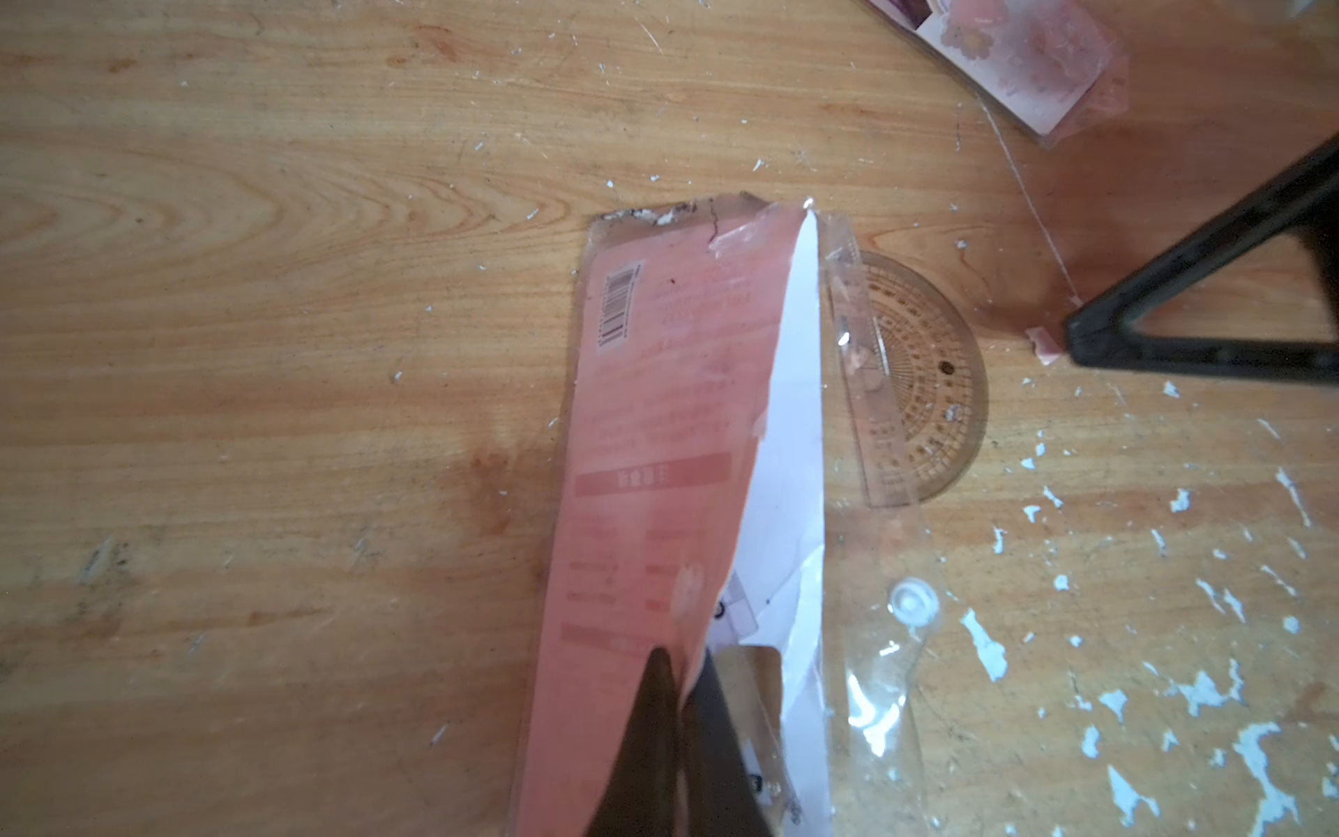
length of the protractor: 8 cm
